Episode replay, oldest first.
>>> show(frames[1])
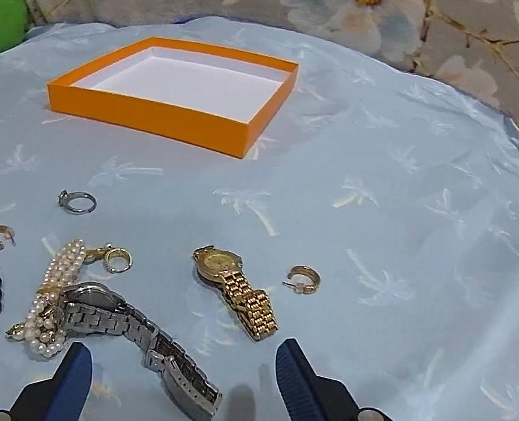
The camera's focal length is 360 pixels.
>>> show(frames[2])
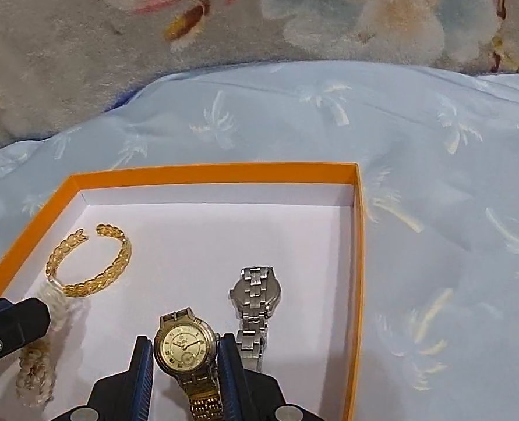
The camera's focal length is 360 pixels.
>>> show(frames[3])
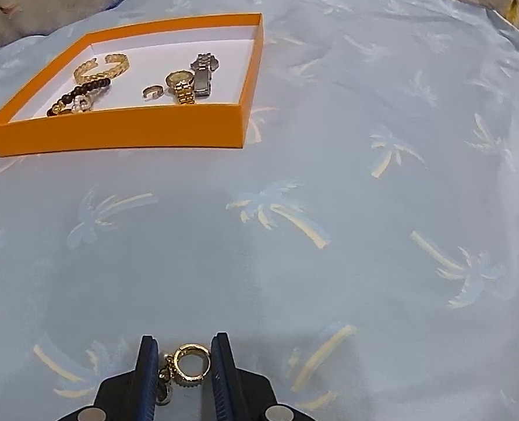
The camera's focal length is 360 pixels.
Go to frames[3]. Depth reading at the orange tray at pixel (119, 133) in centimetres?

22 cm.

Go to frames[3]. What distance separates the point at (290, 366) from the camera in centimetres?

12 cm.

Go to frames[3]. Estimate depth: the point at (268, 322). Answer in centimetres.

13 cm.

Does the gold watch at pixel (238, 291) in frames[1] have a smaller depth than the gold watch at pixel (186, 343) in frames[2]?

No.

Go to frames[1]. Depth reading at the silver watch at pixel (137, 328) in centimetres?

14 cm.

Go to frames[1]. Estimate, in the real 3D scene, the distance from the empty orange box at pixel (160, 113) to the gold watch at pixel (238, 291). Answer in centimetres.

18 cm.

